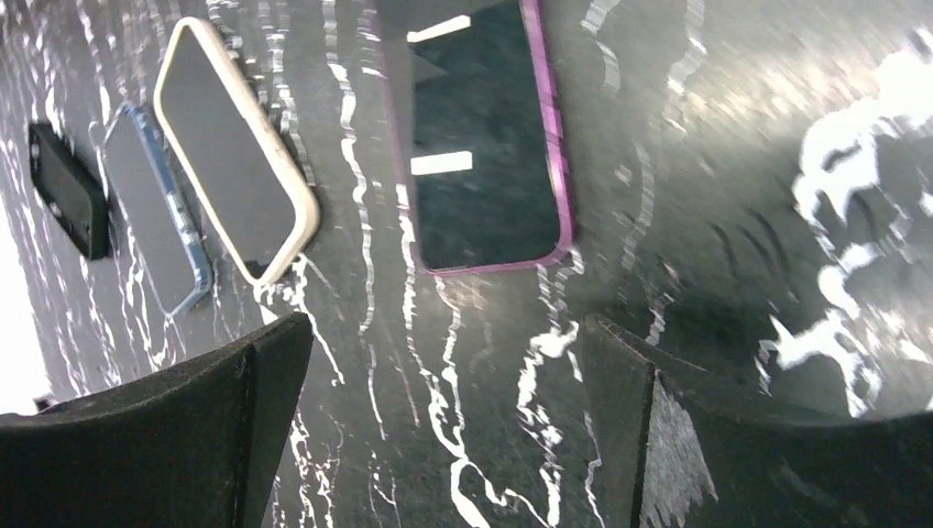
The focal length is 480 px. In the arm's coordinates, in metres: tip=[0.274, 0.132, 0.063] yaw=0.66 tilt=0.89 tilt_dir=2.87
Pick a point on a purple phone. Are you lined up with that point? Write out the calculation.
Purple phone: at (468, 72)
Going straight down, the gripper lands at: (522, 292)
Error right in the image ≈ -0.021 m
Error up in the image ≈ 0.084 m
Image right, in the arm's axes = (cos(yaw), sin(yaw)) = (cos(0.66), sin(0.66)) = (0.790, 0.613)
Image up, in the arm's axes = (-sin(yaw), cos(yaw)) = (-0.613, 0.790)
Move = error right × image right + error up × image up = -0.021 × (0.790, 0.613) + 0.084 × (-0.613, 0.790) = (-0.068, 0.053) m
Goal = tip + move = (0.274, 0.132) + (-0.068, 0.053) = (0.206, 0.185) m
Length of the move = √((-0.068)² + 0.053²) = 0.086 m
Lined up (within 0.02 m)? 0.086 ≥ 0.02, so no
